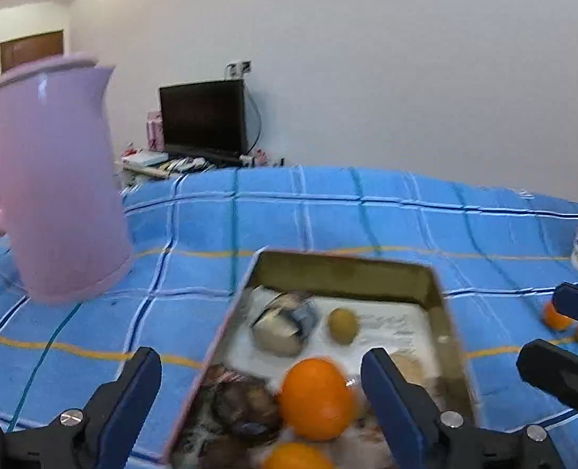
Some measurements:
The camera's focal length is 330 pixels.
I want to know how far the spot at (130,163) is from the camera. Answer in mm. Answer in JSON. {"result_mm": 2074}
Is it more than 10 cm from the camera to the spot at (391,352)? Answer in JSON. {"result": true}
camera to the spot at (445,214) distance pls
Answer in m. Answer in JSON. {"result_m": 0.402}
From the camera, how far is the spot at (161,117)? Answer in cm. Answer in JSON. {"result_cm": 207.9}
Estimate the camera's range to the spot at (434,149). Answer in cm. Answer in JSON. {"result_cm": 130.8}
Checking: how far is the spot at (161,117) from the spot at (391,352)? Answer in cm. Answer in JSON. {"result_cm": 229.0}
